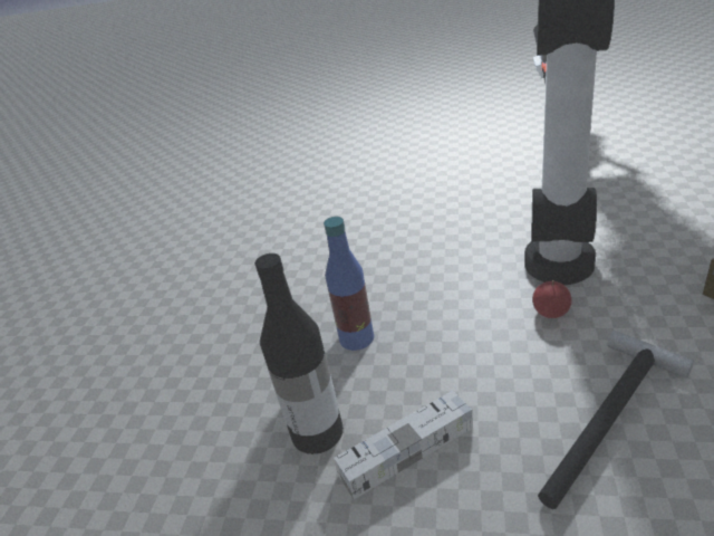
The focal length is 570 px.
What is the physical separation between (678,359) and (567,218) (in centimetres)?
27.2

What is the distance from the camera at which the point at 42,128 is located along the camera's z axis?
2.20m

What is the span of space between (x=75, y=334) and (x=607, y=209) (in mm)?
1086

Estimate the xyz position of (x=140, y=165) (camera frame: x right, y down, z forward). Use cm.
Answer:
(-66.4, -31.2, 174.3)

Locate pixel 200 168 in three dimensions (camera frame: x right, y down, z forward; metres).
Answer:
(-0.456, -0.291, 1.660)

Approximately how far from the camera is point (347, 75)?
218.1 centimetres

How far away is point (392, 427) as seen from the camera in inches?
29.77

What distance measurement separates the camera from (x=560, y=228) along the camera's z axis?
945 millimetres

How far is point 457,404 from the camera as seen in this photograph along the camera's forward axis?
0.77 metres

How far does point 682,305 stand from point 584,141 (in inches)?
12.12

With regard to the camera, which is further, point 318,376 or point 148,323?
point 148,323

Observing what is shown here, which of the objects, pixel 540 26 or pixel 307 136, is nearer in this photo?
pixel 540 26

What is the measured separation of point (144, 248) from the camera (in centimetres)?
132.3

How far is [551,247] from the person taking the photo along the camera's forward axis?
98.7 cm

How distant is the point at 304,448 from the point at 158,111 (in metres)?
1.75

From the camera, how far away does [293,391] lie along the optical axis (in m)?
0.71

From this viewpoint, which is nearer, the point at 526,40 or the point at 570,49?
the point at 570,49

